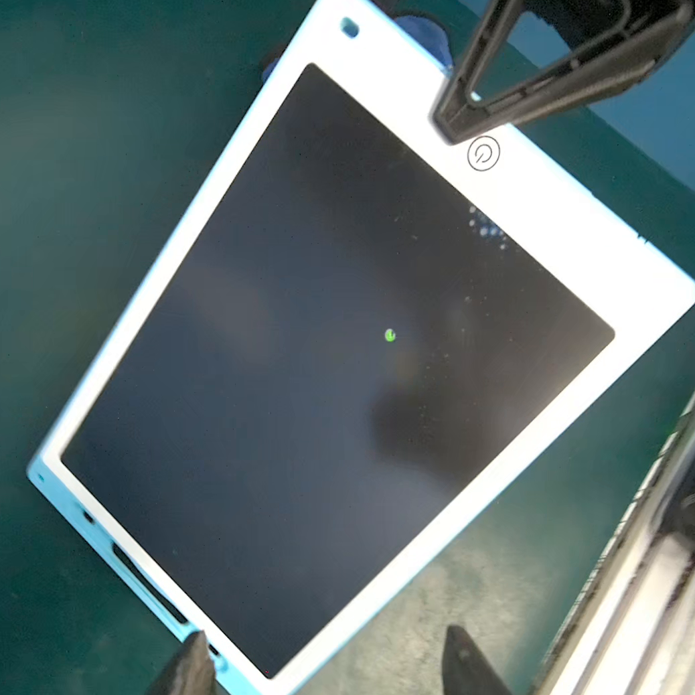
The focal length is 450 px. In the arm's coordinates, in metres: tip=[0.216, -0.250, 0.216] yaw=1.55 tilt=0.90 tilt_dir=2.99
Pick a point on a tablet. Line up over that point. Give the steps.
Tablet: pixel (393, 301)
Going straight down, the gripper lands at: (281, 604)
Offset right in the image: about 0.038 m
Offset up in the image: about 0.110 m
Image right, in the arm's axes = (cos(yaw), sin(yaw)) = (cos(1.55), sin(1.55)) = (0.021, 1.000)
Image up, in the arm's axes = (-sin(yaw), cos(yaw)) = (-1.000, 0.021)
Move = offset right * image right + offset up * image up = 0.038 * (0.021, 1.000) + 0.110 * (-1.000, 0.021) = (-0.109, 0.040) m
Target = tip + move = (0.216, -0.250) + (-0.109, 0.040) = (0.107, -0.210) m
Length of the move = sqrt((-0.109)^2 + 0.040^2) = 0.116 m
Already lined up (within 0.02 m)? 0.116 >= 0.02, so no
